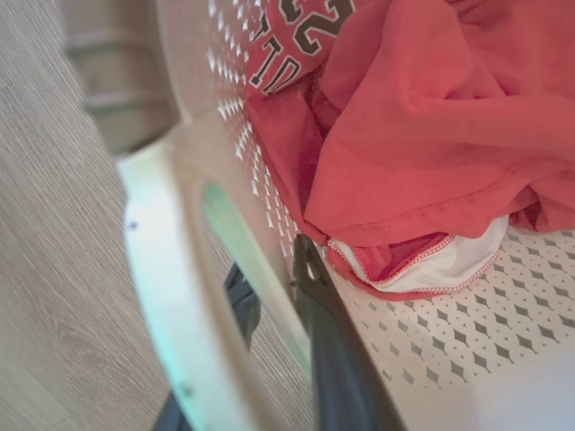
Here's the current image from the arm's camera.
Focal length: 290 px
Input: So how far away from us is the spot at pixel 459,288 in this picture, in centimeters?
Output: ~17.0 cm
Input: Tell me the distance from the viewpoint to the spot at pixel 41,174. (in centimeters)
Output: ~27.7 cm
Input: I'm checking: the spot at pixel 389,180 further than 19 cm from the camera?
Output: no
Input: the depth at the spot at pixel 95,215, in centimeters?
Output: ~28.6 cm
Input: How far does the spot at pixel 490,81 lie from the point of view of this shot, in centimeters?
Output: ~11.3 cm
Input: Going by depth from the camera, is the spot at pixel 351,72 the nearer one relative to the spot at pixel 9,343?
Output: yes
